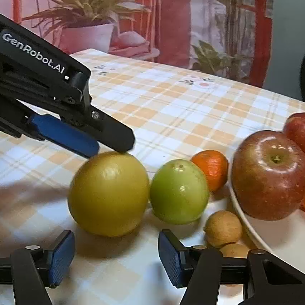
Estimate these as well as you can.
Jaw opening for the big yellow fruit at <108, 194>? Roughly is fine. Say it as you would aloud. Six centimetres.
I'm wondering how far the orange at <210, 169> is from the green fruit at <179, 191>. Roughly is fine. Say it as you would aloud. Five centimetres.
